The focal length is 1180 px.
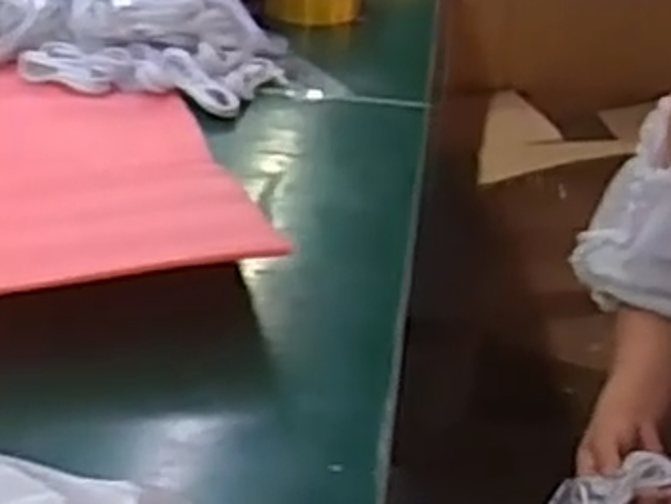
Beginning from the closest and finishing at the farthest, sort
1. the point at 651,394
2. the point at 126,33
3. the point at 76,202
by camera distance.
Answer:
the point at 76,202
the point at 651,394
the point at 126,33

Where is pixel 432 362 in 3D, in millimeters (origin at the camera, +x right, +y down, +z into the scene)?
(137, 155, 1692)

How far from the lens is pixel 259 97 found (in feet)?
3.750

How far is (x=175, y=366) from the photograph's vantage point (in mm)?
871

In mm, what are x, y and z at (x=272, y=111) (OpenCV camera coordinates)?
(-61, -136, 1134)

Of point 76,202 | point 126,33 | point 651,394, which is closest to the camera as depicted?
point 76,202

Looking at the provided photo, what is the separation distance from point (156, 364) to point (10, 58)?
40.5 cm

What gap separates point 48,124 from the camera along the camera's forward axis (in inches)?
39.28

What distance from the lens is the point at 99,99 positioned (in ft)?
3.537

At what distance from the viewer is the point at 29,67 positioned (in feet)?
3.586

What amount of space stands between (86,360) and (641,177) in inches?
18.33

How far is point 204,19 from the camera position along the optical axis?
3.741 feet

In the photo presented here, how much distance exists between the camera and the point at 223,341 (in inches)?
33.92

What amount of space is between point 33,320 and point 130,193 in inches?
4.58

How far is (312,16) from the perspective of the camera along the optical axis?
1307mm

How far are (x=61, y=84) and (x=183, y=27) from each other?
12.7cm

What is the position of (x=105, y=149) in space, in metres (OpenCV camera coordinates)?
(-0.185, -0.083, 0.951)

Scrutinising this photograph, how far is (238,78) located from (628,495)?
0.521 m

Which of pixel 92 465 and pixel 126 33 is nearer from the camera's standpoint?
pixel 92 465

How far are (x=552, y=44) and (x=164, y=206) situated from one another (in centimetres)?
98.0

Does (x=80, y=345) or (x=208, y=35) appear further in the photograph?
(x=208, y=35)

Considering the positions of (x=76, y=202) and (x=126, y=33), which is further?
(x=126, y=33)

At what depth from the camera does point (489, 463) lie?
163.4 centimetres
